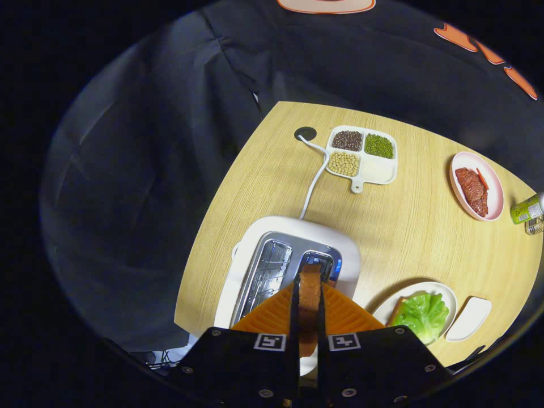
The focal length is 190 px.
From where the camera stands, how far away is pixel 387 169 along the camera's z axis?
32.1 cm

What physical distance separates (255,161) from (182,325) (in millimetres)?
519

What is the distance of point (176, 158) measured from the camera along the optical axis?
0.648 meters

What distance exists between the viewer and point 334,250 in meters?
0.159

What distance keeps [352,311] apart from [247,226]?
0.311 m

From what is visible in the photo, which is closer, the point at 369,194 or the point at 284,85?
the point at 369,194

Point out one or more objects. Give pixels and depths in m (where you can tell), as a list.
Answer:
- white divided dish [377, 170]: 0.327 m
- small empty white tray [471, 318]
- white toaster [281, 254]: 0.177 m
- pink plate [493, 192]
- white plate [450, 300]: 0.169 m
- small green bottle [530, 207]

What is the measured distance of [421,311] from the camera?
0.182 meters

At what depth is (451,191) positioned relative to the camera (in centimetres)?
26.8

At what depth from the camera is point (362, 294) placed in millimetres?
260

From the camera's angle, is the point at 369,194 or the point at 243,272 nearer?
the point at 243,272

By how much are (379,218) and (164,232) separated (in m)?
0.733

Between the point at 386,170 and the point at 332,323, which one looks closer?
the point at 332,323

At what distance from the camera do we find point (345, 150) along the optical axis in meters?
0.365

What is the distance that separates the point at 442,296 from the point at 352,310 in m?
0.291

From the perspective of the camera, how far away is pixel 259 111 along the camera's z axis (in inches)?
30.03

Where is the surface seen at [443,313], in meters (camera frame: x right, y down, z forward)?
(0.293, 0.228, 0.161)

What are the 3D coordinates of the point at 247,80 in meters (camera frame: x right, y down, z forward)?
(-0.133, -0.580, 0.600)
